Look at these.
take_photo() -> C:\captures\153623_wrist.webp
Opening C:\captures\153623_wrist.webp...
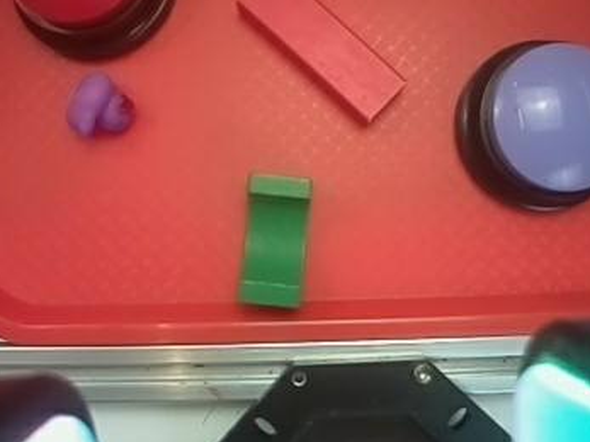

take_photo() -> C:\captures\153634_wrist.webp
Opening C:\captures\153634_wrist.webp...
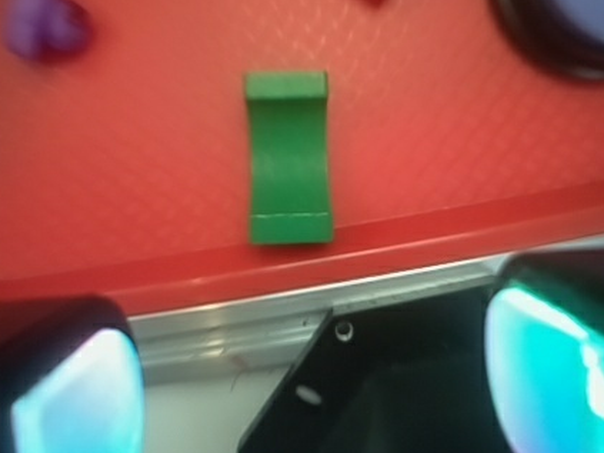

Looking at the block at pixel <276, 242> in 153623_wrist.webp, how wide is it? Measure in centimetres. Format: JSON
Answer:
{"answer_cm": 3.0}
